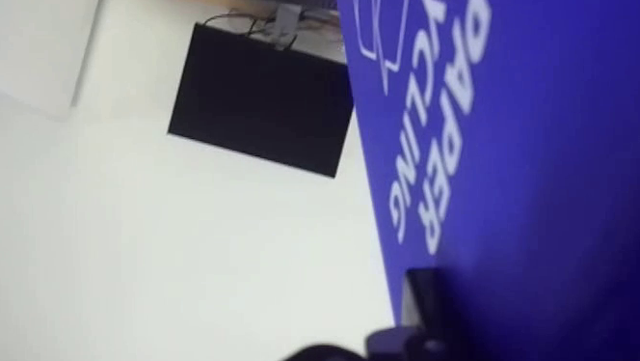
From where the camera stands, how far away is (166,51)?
2.545 meters

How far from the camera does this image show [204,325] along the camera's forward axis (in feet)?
7.915

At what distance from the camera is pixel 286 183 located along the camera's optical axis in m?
2.501

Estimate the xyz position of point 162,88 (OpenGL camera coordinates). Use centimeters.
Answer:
(-55.4, 32.1, -251.6)

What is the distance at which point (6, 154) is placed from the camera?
2.415m

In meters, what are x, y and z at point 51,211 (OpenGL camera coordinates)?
(-0.913, -0.108, -2.408)

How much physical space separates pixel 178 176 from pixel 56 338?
68.9cm

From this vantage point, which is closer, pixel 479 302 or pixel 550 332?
pixel 550 332

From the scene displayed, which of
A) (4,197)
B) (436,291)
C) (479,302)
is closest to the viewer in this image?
(479,302)

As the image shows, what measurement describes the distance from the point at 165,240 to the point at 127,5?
852 mm

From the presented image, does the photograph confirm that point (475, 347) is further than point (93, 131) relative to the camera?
No

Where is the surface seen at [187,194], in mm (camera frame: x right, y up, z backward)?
(-460, -50, -2460)

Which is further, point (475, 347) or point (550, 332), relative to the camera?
point (475, 347)

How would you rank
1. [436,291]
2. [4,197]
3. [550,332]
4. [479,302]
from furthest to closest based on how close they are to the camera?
[4,197]
[436,291]
[479,302]
[550,332]

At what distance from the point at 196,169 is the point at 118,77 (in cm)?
42.1

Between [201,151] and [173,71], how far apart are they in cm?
30.0

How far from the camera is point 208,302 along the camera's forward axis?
2.422 meters

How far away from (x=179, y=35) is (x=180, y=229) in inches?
27.31

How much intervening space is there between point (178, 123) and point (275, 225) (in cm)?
50.8

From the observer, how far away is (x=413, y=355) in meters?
0.123

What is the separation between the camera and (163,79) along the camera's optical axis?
8.278ft

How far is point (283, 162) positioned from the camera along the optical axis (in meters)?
2.551

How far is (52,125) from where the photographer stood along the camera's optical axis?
96.15 inches
